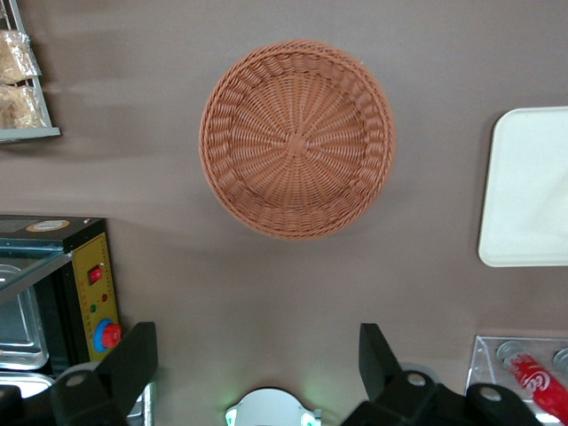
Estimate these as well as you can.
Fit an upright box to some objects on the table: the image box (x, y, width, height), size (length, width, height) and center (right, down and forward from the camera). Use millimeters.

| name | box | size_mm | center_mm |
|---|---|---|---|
| brown wicker basket | [200, 40, 195, 200] | [283, 280, 61] | [20, -106, 541] |

